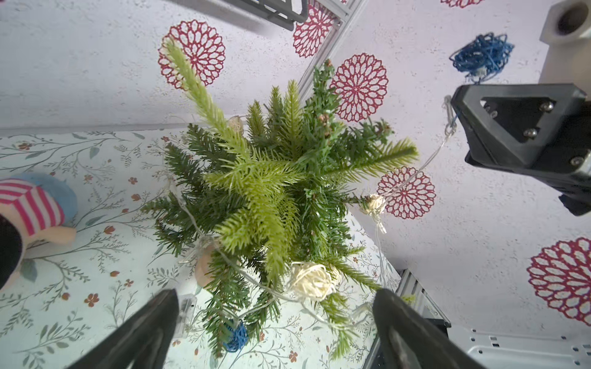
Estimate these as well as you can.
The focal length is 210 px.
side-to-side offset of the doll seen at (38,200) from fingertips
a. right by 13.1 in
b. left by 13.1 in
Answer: b
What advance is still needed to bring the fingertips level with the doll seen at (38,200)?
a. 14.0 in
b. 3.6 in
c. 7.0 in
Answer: c
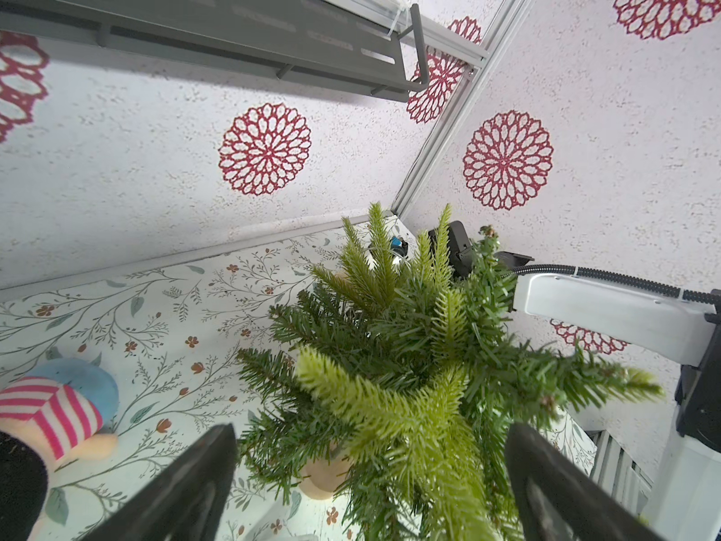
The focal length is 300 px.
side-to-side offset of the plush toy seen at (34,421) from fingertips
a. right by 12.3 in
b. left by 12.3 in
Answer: b
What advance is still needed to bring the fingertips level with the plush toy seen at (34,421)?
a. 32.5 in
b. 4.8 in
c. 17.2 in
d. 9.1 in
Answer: b
